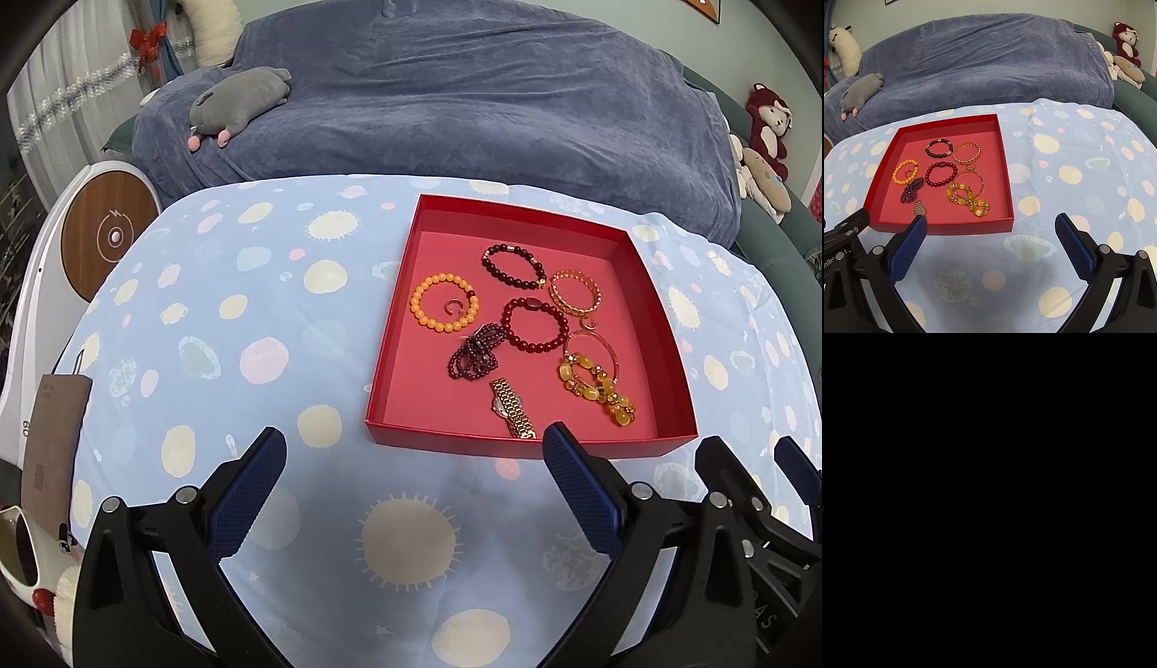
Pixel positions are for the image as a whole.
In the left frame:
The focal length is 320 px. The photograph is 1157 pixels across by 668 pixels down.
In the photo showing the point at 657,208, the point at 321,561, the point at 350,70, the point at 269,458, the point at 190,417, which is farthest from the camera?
the point at 350,70

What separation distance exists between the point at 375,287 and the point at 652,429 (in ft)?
0.946

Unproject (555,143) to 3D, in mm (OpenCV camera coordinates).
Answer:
(395, -526, 694)

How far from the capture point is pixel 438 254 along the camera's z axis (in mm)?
322

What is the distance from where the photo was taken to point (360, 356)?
0.832ft

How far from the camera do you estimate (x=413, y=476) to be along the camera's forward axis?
0.651 ft

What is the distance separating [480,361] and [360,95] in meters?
1.155

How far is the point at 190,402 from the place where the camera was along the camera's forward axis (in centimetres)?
22.4

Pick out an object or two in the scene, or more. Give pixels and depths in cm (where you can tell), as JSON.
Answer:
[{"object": "red tray", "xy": [519, 442], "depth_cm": 17.6}, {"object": "bracelets", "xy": [445, 309]}]

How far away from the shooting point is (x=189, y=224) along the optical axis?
39.0cm

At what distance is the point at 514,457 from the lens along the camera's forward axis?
20.0 cm

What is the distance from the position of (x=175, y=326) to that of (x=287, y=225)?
0.611 ft

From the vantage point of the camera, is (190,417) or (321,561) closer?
(321,561)

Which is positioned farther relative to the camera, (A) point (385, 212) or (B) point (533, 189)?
(B) point (533, 189)

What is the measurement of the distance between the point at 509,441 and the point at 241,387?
0.691ft

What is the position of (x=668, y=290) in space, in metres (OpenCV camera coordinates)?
(0.318, -0.055, 0.296)

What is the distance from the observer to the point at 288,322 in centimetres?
27.5

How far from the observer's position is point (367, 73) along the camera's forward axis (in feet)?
2.900
